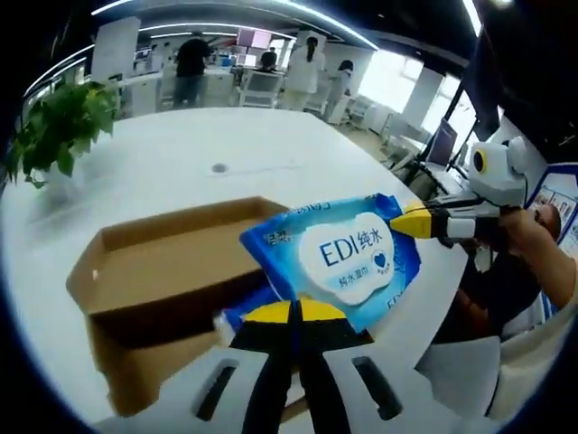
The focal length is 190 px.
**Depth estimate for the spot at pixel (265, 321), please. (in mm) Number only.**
83

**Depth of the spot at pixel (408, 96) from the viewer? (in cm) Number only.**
353.3

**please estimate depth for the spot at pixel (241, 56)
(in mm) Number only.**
2265

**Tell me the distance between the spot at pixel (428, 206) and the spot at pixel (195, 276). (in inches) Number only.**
10.5

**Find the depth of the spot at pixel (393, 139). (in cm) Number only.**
219.0

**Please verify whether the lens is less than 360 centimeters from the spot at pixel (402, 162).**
yes

